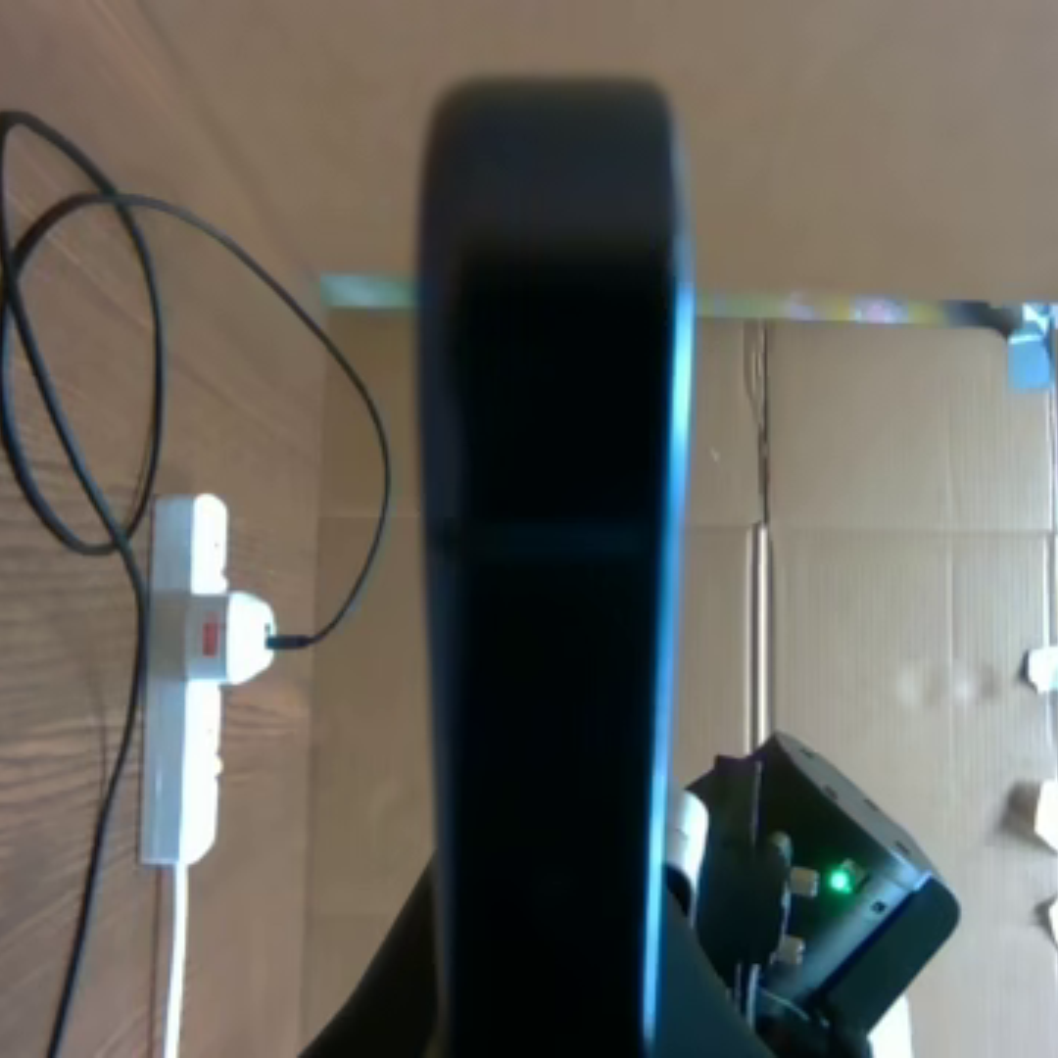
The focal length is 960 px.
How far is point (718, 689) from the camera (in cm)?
93.6
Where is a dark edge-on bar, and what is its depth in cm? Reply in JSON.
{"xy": [556, 504], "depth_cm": 5.0}
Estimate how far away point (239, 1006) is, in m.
0.699
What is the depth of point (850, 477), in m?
0.957
